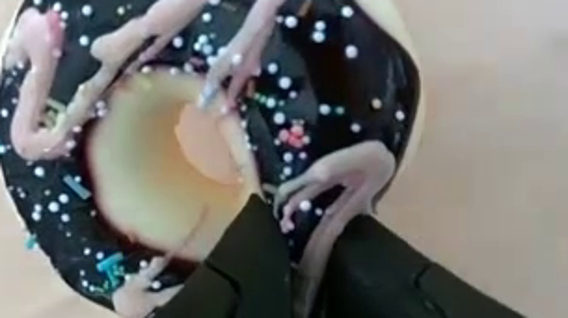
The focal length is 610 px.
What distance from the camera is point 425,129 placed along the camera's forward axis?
16.0cm

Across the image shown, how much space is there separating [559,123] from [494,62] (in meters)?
0.022

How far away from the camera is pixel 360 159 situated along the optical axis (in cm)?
8.9

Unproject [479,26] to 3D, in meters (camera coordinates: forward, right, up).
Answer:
(0.156, 0.050, 0.034)

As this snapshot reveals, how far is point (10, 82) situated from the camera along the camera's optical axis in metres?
0.103

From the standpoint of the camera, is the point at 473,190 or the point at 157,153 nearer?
the point at 157,153

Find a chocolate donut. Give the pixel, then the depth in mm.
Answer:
[192, 95], 95 mm

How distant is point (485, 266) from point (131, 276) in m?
0.094

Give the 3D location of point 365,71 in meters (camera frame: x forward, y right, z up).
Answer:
(0.089, 0.012, 0.013)

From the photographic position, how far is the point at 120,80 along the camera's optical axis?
0.095 m

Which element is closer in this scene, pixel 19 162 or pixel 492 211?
pixel 19 162

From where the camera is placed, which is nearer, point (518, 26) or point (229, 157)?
point (229, 157)

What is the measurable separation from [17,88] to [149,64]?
0.027m

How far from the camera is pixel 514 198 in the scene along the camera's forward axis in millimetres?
157

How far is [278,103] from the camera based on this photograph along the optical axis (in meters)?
0.088

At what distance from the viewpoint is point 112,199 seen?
10.3 centimetres

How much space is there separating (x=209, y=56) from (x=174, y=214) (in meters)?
0.030

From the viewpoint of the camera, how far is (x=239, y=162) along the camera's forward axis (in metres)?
0.093
